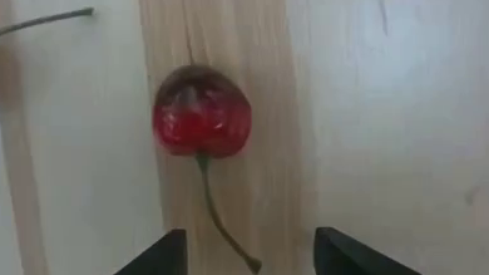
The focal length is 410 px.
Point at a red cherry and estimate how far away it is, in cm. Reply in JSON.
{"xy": [202, 114], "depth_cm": 9.3}
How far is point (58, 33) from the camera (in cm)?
10.9
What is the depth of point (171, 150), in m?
0.098
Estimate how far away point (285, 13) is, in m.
0.104
